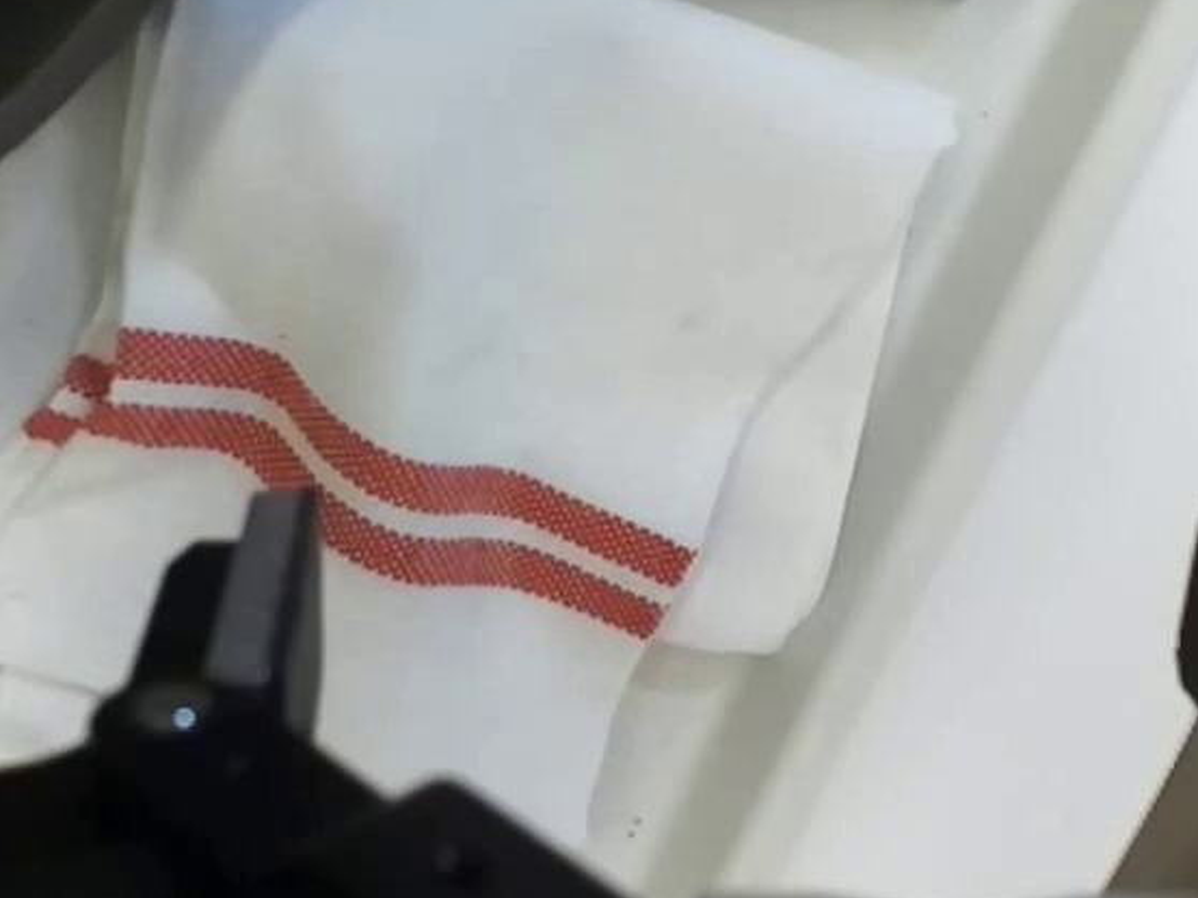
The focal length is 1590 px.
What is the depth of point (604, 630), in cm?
32.5
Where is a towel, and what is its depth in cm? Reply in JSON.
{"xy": [500, 308], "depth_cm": 29.8}
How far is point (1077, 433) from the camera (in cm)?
35.4
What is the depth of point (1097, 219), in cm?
30.8
